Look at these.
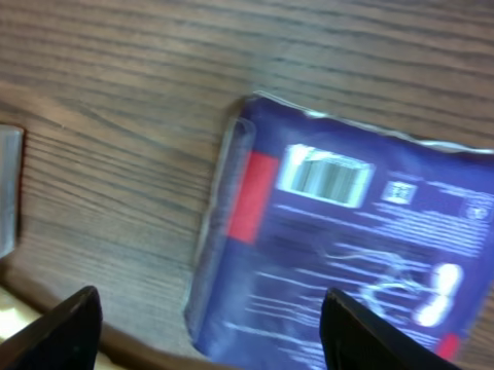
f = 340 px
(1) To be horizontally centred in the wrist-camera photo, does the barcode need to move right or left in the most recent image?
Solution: left
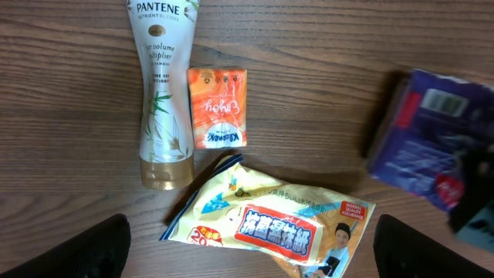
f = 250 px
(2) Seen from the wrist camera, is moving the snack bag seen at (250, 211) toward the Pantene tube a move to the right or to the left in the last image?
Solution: left
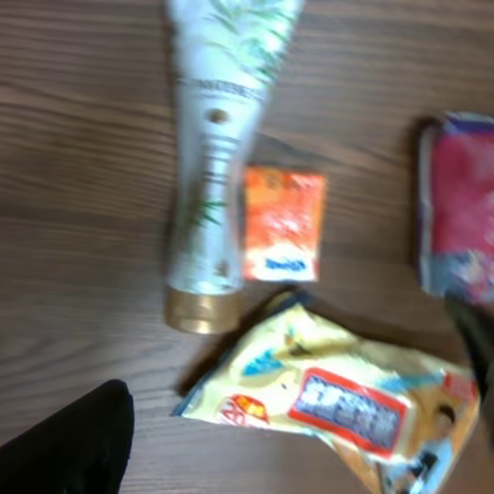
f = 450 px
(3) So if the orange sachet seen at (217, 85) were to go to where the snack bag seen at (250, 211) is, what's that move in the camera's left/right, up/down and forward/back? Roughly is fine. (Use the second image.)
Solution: right 3cm, down 12cm, forward 5cm
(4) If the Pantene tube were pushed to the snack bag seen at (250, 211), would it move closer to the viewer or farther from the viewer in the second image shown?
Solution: farther
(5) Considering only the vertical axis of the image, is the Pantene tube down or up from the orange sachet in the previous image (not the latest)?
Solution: up
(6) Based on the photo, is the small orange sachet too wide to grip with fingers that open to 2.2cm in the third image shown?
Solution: yes
